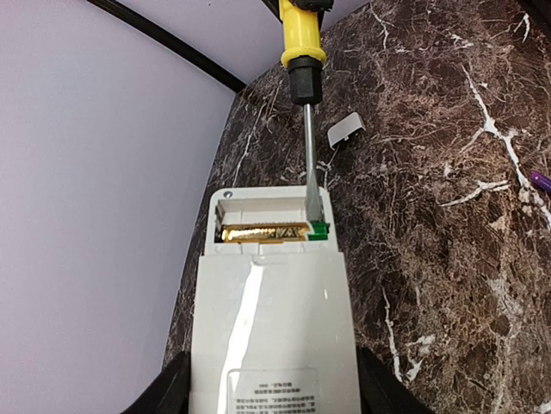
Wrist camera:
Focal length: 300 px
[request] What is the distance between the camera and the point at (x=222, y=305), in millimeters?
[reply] 96 millimeters
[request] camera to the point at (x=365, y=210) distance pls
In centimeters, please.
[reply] 31.9 centimeters
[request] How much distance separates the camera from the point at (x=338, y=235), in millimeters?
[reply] 336 millimeters
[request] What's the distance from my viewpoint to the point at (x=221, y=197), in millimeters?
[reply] 127 millimeters
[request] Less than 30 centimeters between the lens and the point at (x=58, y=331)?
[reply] No
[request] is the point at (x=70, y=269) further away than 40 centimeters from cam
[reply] Yes
